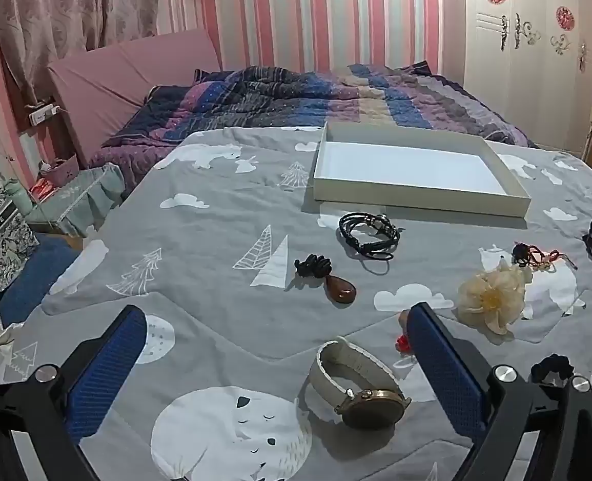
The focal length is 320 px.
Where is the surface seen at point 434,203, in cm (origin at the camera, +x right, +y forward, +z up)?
(19.0, 40.3, 4.8)

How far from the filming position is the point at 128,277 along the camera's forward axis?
320 mm

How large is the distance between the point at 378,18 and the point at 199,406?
310.1cm

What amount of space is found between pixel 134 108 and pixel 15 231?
119.0 cm

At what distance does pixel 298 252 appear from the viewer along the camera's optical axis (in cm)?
35.2

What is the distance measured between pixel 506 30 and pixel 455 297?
2.649 m

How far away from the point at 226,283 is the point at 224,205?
0.146 meters

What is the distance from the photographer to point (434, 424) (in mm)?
193

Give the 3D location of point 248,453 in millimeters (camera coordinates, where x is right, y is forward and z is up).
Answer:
(-30, 185, -151)

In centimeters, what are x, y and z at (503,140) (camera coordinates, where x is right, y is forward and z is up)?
(89.5, 109.0, 40.5)

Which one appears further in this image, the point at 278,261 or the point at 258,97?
the point at 258,97

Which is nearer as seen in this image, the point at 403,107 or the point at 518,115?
the point at 403,107

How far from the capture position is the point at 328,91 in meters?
1.666

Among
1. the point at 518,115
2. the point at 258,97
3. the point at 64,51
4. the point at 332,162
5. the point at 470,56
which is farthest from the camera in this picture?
the point at 518,115

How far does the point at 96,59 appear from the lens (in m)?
1.265

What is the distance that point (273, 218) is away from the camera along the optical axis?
404mm

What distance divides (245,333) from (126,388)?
11.8cm

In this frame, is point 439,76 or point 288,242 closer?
point 288,242

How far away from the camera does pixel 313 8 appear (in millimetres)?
2320

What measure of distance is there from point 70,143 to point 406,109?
5.626 feet

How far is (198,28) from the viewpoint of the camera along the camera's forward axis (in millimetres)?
2403

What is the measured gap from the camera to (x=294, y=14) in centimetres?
237.5

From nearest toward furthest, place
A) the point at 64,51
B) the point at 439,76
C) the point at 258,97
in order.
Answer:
the point at 64,51 → the point at 258,97 → the point at 439,76
